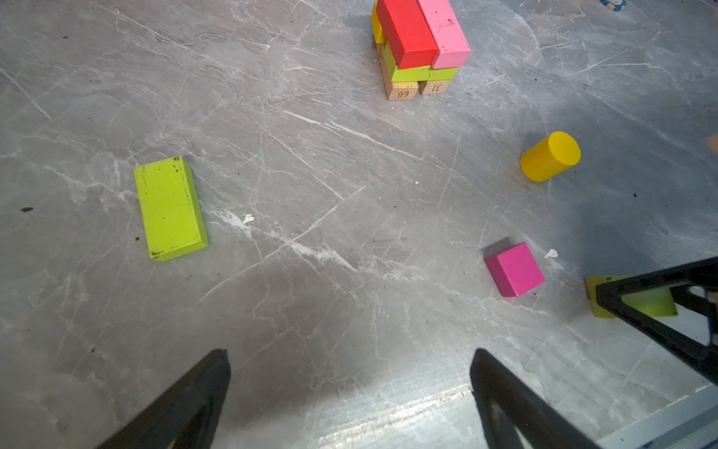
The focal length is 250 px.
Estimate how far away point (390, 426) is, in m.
0.161
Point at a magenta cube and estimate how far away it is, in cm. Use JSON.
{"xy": [514, 269], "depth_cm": 18.8}
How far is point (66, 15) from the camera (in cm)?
20.7
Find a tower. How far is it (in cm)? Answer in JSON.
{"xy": [417, 46], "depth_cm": 19.5}
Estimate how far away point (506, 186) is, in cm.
22.6
